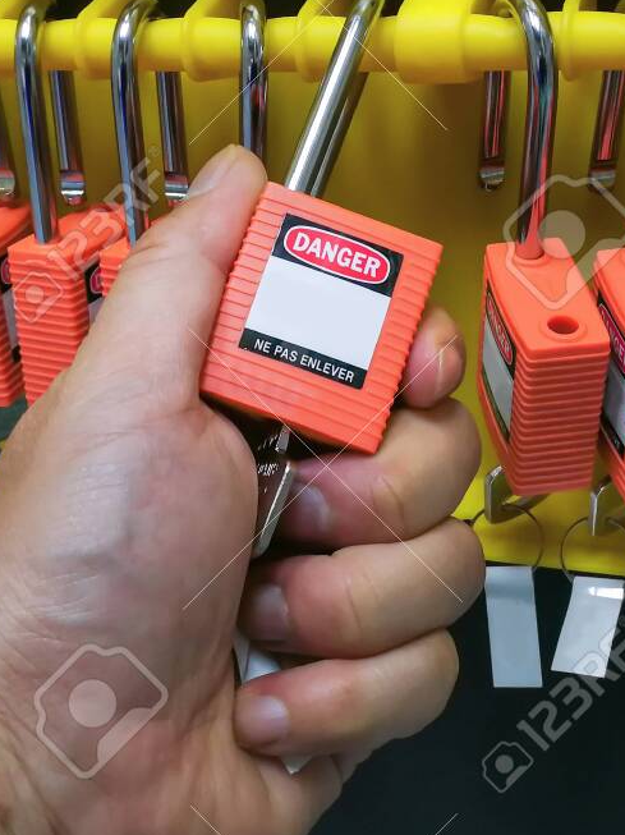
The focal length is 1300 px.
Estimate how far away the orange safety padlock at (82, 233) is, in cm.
34.2
